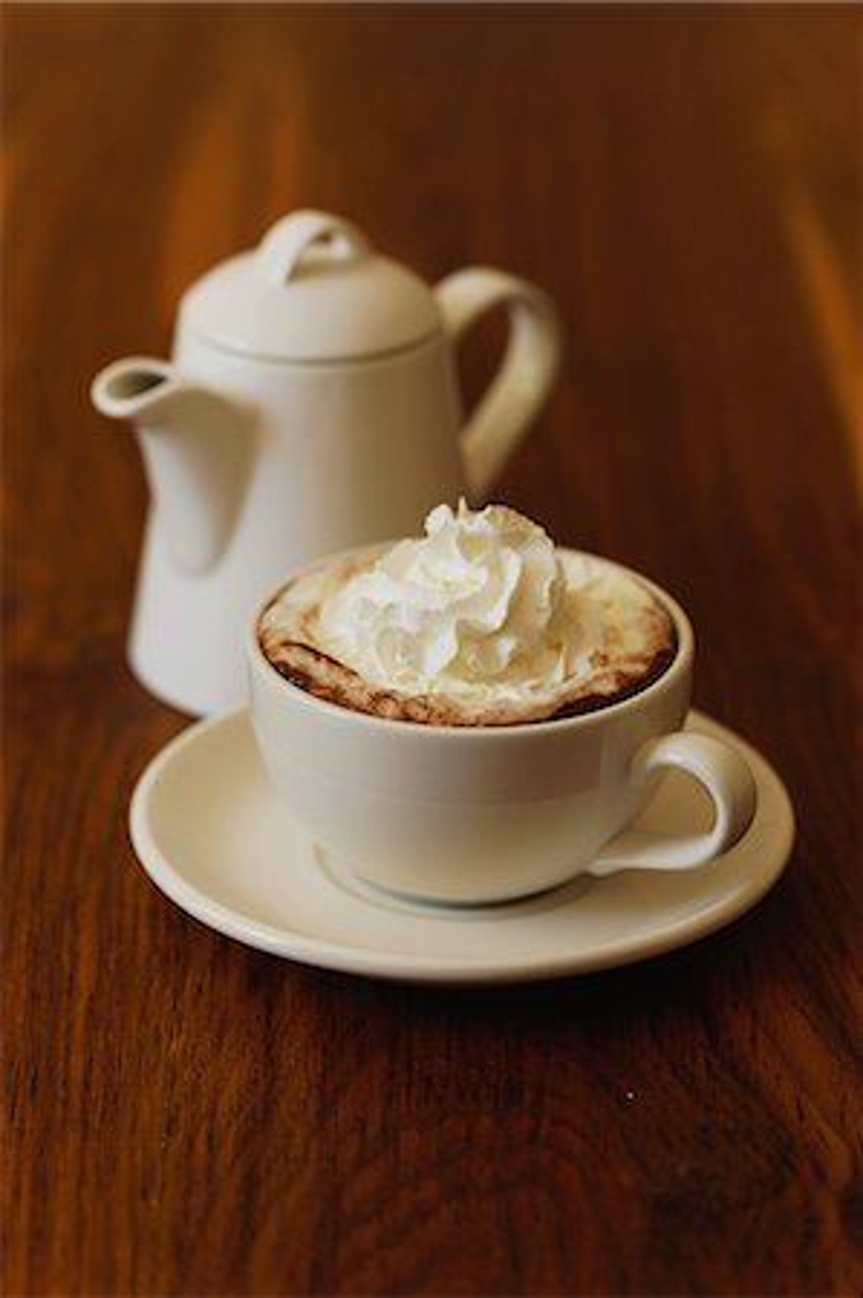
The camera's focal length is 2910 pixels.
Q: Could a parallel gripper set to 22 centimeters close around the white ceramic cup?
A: Yep
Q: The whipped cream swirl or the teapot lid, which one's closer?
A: whipped cream swirl
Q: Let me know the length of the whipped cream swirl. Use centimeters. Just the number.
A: 6.3
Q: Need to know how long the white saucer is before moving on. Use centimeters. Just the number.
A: 14.9
